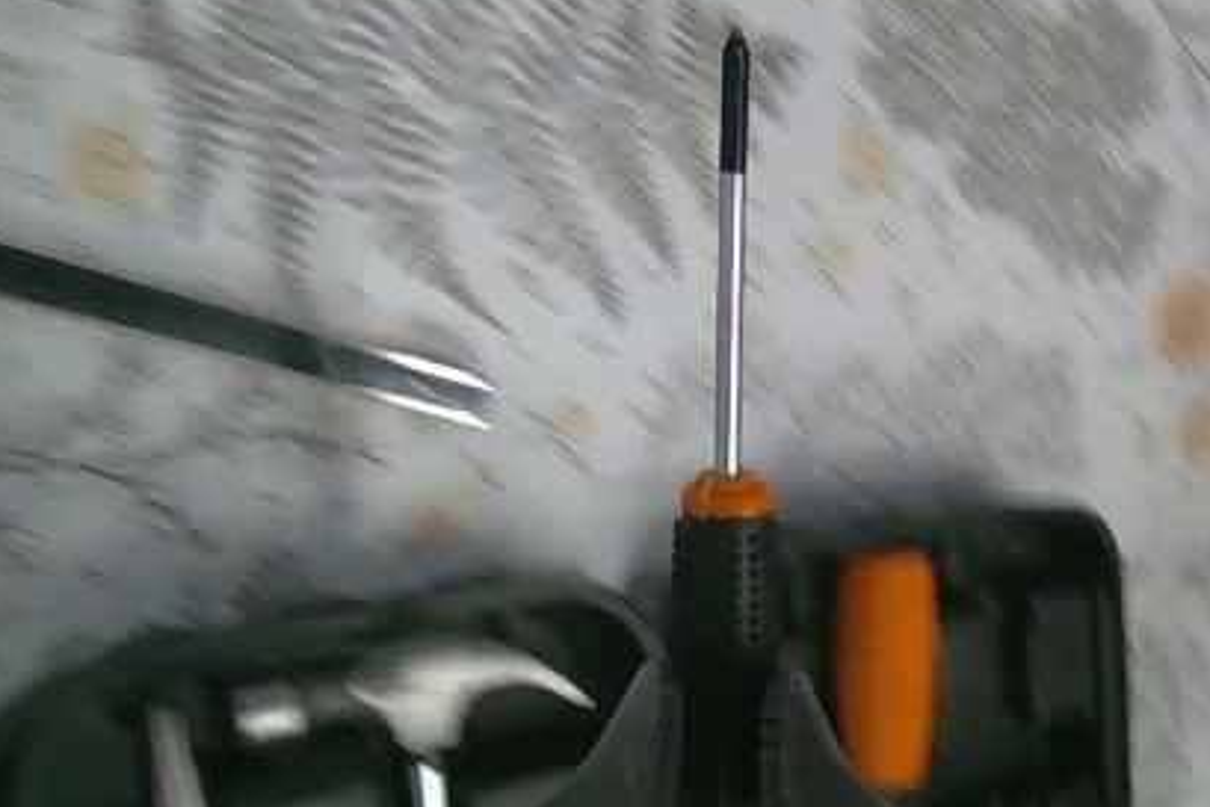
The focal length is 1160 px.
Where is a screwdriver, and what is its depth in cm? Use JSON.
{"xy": [726, 595], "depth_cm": 13.4}
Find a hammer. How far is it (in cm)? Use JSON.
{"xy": [424, 690], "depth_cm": 23.7}
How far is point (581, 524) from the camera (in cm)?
27.9
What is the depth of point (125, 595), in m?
0.229
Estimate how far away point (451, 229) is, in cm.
25.3
